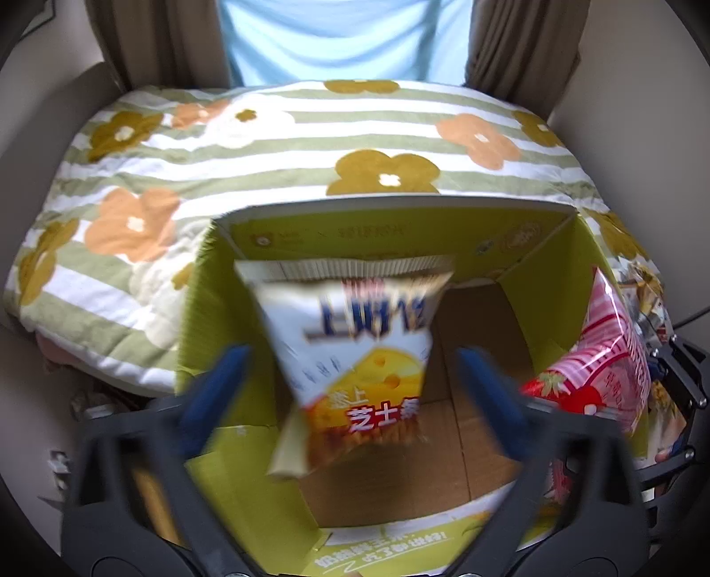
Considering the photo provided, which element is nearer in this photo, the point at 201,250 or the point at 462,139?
the point at 201,250

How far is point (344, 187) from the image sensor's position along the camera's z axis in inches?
23.06

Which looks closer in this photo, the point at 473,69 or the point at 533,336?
the point at 533,336

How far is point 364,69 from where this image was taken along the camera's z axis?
3.394ft

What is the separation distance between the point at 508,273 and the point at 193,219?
59.8 cm

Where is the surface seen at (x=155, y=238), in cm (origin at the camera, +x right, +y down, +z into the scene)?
(-44.5, -7.3, 48.7)

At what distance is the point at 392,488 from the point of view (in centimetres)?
17.5

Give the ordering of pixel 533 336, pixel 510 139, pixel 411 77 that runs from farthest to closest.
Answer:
pixel 411 77 → pixel 510 139 → pixel 533 336

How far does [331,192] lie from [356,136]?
0.234m

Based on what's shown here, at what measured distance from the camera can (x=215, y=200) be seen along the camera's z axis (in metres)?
0.555

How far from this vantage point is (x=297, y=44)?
88.6 cm

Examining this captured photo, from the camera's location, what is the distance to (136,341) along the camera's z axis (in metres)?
0.362

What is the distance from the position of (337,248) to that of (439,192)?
496mm

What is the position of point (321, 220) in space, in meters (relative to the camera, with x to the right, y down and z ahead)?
(-0.021, -0.032, 0.169)

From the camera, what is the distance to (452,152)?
686mm

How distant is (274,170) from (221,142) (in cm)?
22.9

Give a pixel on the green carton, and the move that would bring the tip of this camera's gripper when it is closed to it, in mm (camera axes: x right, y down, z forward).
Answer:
[399, 231], offset (31, -63, 55)

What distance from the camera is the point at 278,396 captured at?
21.2 centimetres
